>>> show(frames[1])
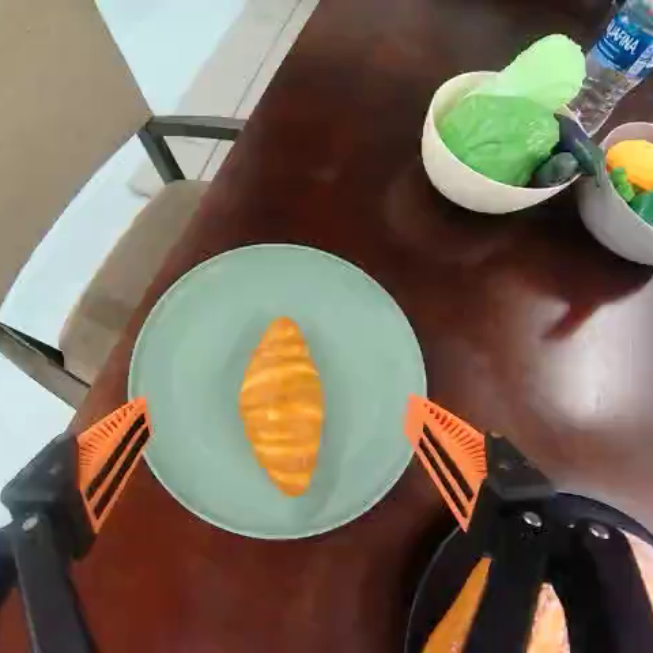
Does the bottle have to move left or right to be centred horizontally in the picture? left
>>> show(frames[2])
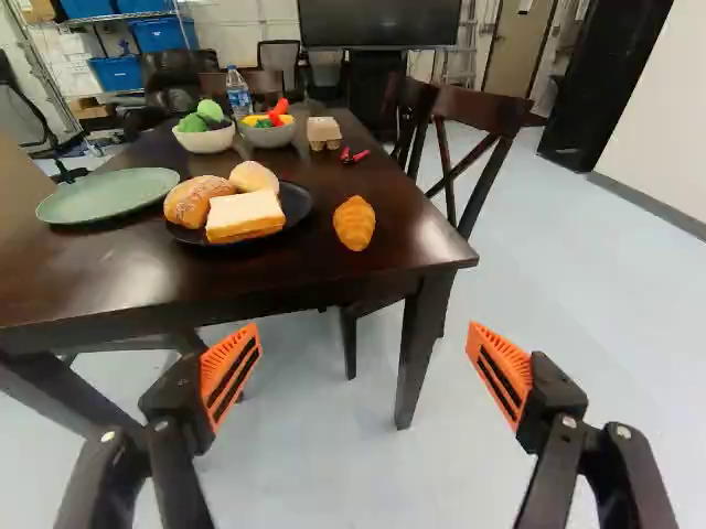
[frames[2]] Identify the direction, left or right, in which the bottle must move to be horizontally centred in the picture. right
